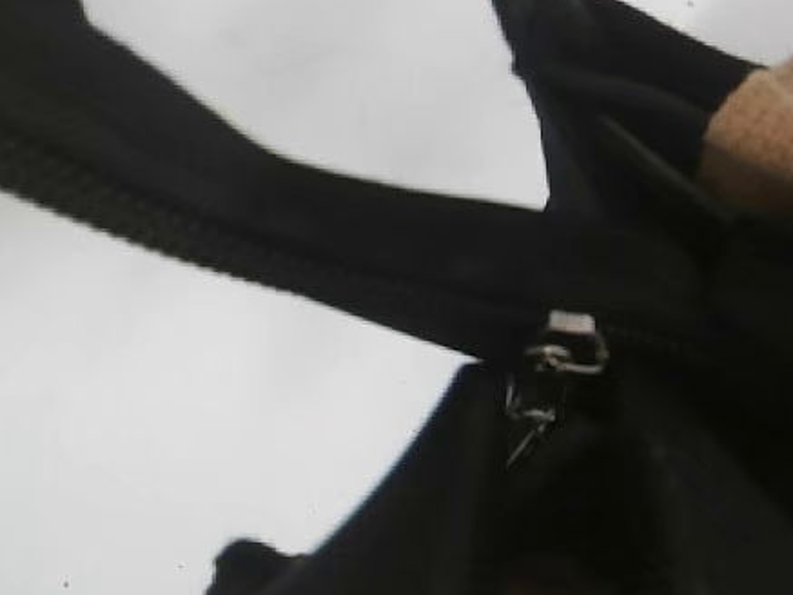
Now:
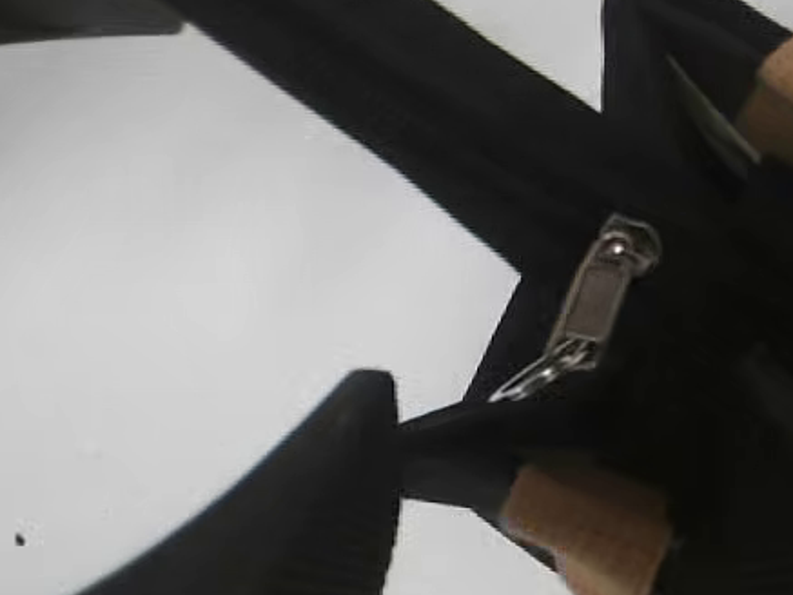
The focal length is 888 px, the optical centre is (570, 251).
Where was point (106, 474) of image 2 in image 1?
out of view
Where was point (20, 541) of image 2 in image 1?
out of view
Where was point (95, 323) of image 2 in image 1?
[48, 441]
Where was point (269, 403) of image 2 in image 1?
[241, 509]
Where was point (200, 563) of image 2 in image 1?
on the gripper
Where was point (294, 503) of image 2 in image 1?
on the gripper
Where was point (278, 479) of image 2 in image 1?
on the gripper
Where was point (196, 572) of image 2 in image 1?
on the gripper
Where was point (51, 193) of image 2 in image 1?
out of view
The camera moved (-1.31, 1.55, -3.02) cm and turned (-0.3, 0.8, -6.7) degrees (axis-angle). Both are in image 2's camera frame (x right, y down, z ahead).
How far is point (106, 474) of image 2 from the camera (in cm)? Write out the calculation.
In image 1: out of view, so can't triangulate
Depth by eye ≈ 34.1 cm
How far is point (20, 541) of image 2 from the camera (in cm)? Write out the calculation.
In image 1: out of view, so can't triangulate
Depth by eye ≈ 34.4 cm
